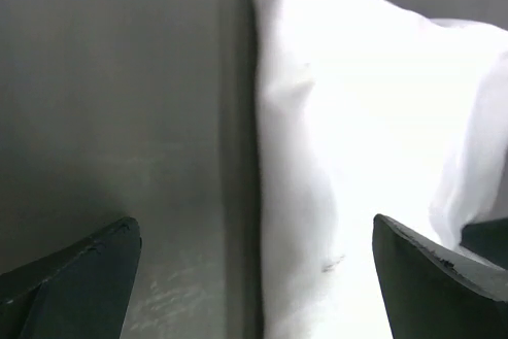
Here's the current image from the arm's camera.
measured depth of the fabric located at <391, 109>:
20.5 centimeters.
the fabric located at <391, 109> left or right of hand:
Right.
